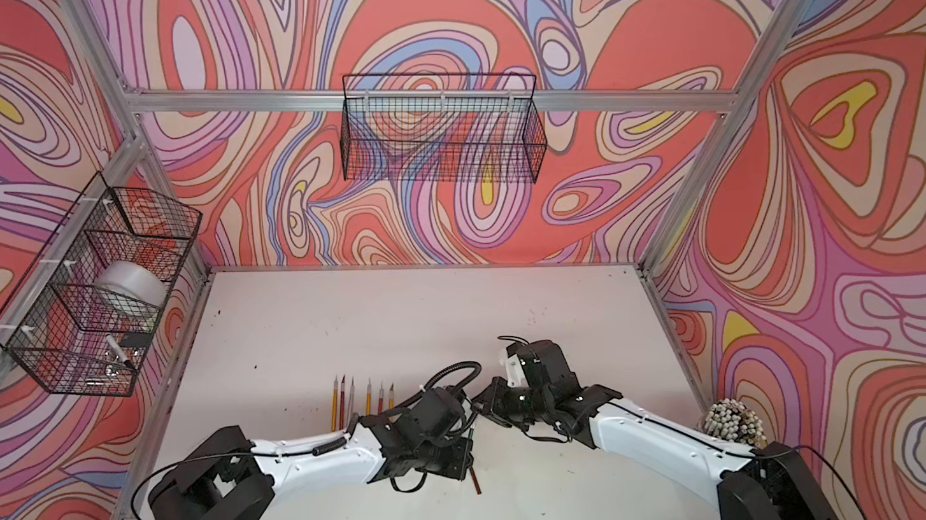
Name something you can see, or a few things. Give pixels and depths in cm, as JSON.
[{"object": "white tape roll", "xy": [128, 284], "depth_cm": 75.7}]
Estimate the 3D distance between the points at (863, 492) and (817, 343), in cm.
22.4
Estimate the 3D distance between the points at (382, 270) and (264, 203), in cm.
34.1
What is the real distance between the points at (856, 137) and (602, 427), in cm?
59.0
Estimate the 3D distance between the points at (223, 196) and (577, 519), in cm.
101.6
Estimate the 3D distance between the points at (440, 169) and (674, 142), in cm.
50.5
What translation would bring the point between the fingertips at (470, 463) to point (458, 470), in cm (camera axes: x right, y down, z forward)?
-3.2, -2.2, -9.9
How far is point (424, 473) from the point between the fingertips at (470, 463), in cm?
12.9
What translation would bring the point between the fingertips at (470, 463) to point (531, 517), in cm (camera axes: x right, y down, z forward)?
11.2, 10.0, 1.0
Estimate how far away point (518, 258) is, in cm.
126.0
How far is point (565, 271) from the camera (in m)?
1.241
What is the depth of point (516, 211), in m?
1.148
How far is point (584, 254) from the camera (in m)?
1.258
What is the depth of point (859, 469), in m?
0.686
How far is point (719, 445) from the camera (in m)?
0.498
